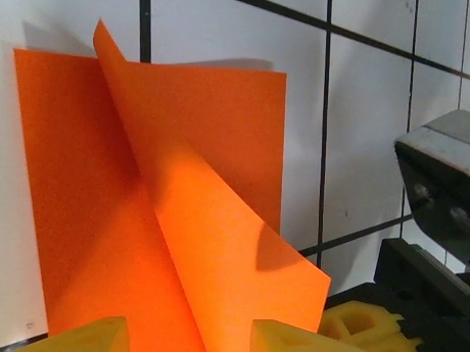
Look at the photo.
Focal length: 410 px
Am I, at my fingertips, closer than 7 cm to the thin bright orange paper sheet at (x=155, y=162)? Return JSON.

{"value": true}

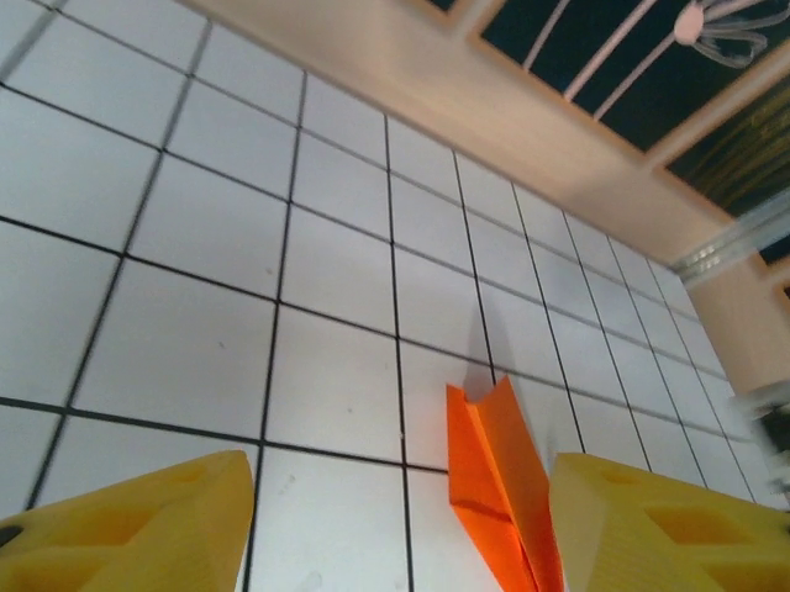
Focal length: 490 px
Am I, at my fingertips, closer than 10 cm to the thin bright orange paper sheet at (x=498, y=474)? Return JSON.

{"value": false}

